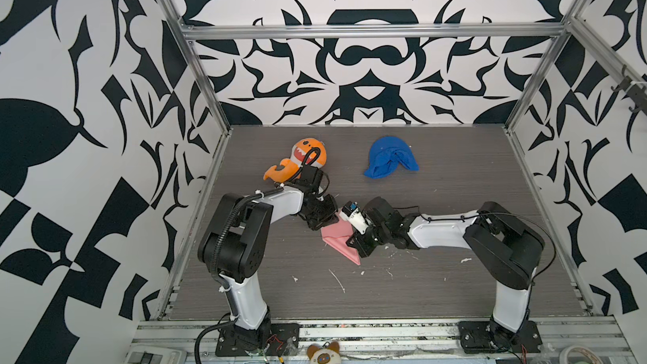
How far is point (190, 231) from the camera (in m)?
1.000
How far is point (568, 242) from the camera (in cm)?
96.5
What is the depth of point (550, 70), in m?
1.053
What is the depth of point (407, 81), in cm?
113.4
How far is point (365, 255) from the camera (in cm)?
81.3
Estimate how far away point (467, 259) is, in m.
0.889
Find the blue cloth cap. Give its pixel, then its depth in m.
(385, 154), 1.073 m
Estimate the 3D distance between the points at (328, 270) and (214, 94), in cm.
78.5
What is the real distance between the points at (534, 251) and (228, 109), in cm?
114.4
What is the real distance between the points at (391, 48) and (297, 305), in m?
0.850
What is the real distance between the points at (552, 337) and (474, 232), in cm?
52.2
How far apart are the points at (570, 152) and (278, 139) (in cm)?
105.7
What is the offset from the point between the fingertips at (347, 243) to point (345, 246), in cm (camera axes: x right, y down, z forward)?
-0.6, 0.7, -0.8
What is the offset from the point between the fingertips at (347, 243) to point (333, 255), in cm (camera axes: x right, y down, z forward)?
-4.1, 3.4, -1.0
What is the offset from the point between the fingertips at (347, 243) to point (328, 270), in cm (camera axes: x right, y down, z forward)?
-5.3, 6.8, -3.9
